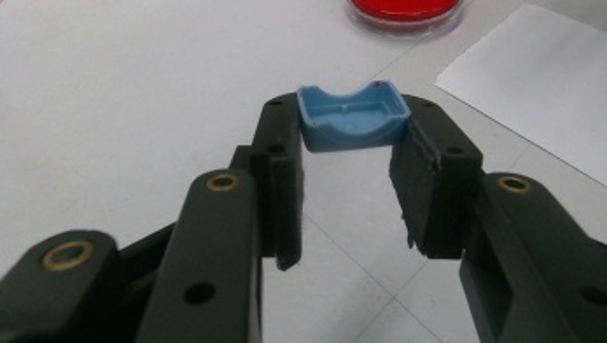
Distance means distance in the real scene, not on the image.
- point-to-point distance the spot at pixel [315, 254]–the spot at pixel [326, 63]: 0.125 m
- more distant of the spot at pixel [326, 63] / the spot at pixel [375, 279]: the spot at pixel [326, 63]
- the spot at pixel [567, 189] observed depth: 0.168 m
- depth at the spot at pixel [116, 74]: 0.253 m
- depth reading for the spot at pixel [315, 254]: 0.166 m
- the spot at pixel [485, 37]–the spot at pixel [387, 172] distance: 0.122 m
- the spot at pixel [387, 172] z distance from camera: 0.185 m
